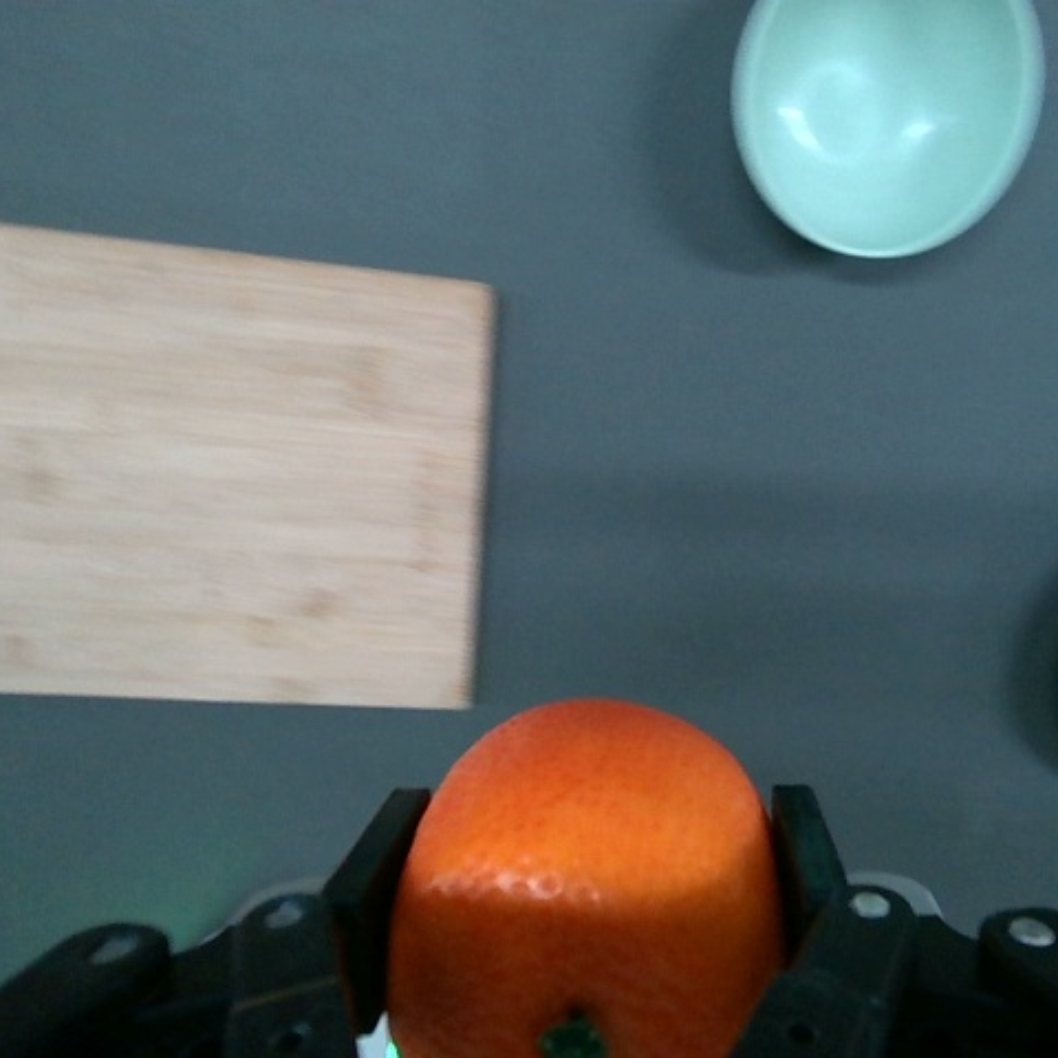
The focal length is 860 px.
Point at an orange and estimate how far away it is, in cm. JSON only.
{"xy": [589, 909], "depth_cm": 11.3}
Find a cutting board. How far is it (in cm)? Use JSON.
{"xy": [217, 452], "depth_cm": 42.3}
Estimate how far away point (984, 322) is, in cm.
46.8
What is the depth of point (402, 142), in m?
0.396
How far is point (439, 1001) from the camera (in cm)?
11.4
